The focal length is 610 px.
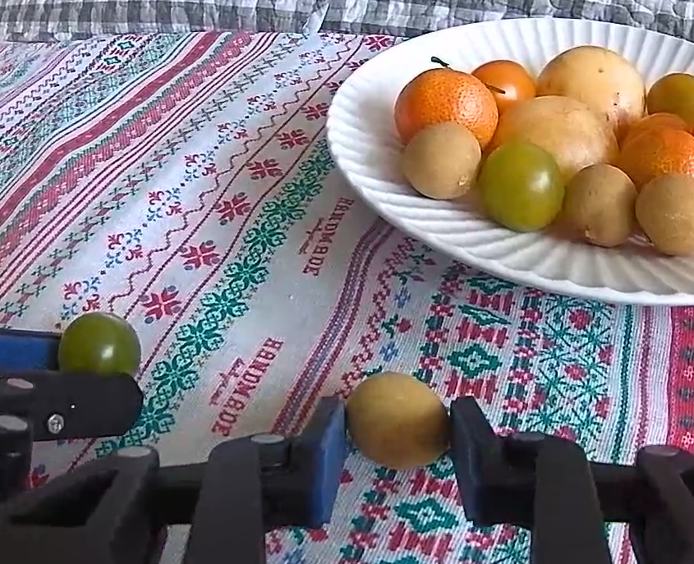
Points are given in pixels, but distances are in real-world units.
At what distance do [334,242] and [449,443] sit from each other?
4.35 inches

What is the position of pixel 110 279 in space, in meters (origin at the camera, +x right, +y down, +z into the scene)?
(-0.094, -0.001, 0.231)

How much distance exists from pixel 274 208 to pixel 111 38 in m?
0.283

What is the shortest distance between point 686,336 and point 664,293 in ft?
0.133

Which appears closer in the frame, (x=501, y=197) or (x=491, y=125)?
(x=501, y=197)

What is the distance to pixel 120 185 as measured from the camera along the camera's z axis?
276 mm

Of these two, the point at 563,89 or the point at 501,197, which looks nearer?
the point at 501,197

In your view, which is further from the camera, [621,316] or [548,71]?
[548,71]

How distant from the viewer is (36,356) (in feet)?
0.560

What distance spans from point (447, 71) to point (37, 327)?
0.592ft

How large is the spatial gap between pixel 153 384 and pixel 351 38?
0.265 m

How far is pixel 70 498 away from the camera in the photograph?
79 millimetres

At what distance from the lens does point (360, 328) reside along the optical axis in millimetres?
205

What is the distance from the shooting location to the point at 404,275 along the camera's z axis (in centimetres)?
21.0

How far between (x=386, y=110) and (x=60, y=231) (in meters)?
0.154

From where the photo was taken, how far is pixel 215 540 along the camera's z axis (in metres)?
0.068

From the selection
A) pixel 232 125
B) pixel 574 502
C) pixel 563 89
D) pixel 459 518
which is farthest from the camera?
pixel 232 125

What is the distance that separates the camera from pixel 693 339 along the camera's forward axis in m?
0.171

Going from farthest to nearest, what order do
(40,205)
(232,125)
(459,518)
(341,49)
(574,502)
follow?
1. (341,49)
2. (232,125)
3. (40,205)
4. (459,518)
5. (574,502)

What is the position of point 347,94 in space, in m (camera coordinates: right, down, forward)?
(0.000, -0.077, 0.245)

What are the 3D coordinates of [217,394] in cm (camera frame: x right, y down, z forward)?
(-4.2, 3.6, 19.0)

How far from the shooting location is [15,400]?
4.81 inches

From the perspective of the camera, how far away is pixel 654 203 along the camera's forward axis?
17.4 centimetres
